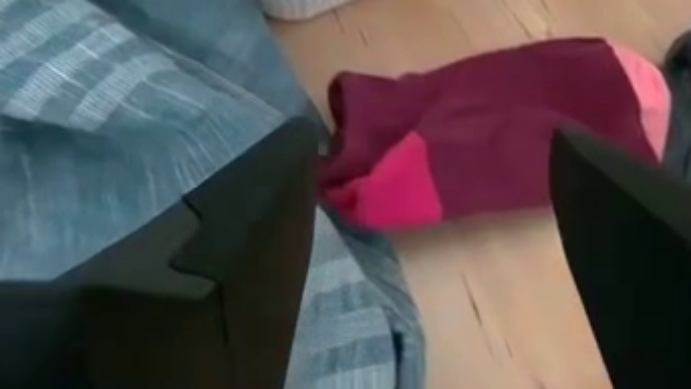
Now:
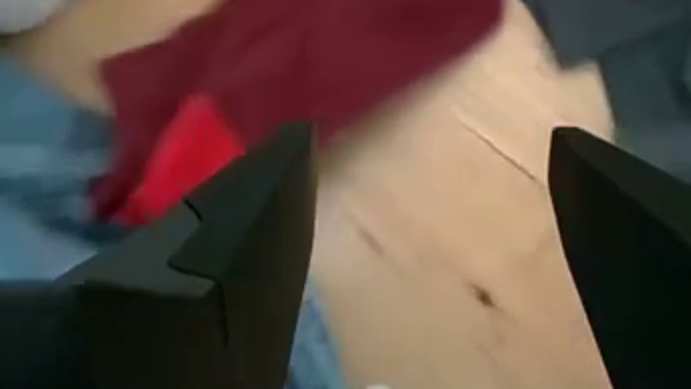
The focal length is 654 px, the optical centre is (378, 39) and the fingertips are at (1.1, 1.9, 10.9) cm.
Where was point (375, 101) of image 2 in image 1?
[539, 204]
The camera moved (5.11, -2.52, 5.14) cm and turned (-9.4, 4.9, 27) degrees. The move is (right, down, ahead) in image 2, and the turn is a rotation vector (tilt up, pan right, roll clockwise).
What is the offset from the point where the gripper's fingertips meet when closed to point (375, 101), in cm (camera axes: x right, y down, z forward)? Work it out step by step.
Match in image 1: (539, 204)
Lens distortion: small
With the camera's turn undone = (539, 204) rotated by (9.4, -4.9, -27) degrees = (511, 21)
Shift in x = 511 - 375 = 136 px
Pixels from centre = 511 - 378 = 133 px
Depth = (focal length * move right - pixels from centre * move ahead) / shift = (654 * 5.11 - 133 * 5.14) / 136 = (3341.94 - 683.62) / 136 = 2658.32 / 136 = 19.5 cm
Right of the camera = (x - centre x) * depth / focal length = (375 - 378) * 19.5 / 654 = -0.1 cm
Down from the camera = (y - centre y) * depth / focal length = (101 - 39) * 19.5 / 654 = 1.8 cm
From the fingertips = (right, down, depth) - fingertips = (-0.1, 1.8, 19.5) - (1.1, 1.9, 10.9) = (-1.2, -0.1, 8.6) cm
Between the fingers? no
